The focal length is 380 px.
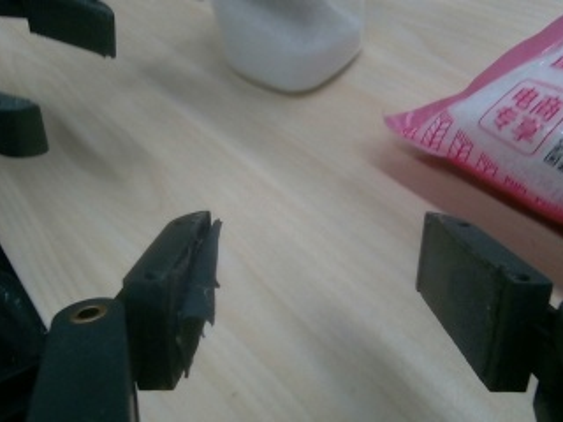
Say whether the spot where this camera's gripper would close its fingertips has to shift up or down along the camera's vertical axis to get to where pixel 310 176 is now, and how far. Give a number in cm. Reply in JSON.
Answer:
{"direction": "up", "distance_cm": 2.3}

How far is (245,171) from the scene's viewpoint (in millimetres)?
189

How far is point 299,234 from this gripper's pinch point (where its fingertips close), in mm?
52

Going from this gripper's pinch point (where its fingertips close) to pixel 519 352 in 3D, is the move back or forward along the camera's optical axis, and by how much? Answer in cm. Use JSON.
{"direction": "back", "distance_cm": 4.6}

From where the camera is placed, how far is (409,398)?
4.81 inches

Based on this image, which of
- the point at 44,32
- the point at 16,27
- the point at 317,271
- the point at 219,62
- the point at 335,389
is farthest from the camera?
the point at 16,27

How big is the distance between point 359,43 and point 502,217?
0.432ft

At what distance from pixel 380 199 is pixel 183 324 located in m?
0.118

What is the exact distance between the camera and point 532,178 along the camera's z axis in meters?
0.137

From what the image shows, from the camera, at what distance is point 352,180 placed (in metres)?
0.178

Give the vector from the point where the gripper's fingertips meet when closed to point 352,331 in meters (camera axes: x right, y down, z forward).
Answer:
(0.017, 0.037, 0.024)

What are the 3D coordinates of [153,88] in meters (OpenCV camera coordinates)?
(-0.080, -0.077, 0.239)

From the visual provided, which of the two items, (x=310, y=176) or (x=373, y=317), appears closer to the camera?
(x=373, y=317)

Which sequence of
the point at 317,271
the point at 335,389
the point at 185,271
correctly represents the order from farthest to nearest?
1. the point at 317,271
2. the point at 335,389
3. the point at 185,271

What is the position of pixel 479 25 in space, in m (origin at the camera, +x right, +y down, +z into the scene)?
(0.126, -0.118, 0.242)

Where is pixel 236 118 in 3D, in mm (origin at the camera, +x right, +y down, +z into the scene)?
(-25, -51, 213)

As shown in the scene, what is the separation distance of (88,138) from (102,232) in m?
0.072

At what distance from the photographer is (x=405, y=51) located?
0.765ft

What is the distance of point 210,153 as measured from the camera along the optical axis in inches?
7.83

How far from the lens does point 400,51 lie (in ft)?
0.767

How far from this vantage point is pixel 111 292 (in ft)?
0.514

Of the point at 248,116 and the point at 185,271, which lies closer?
the point at 185,271

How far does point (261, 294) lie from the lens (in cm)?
14.9

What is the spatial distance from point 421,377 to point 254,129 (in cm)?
14.2

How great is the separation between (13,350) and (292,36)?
24.8cm

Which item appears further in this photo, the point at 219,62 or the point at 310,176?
the point at 219,62

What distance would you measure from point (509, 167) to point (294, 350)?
10.4 cm
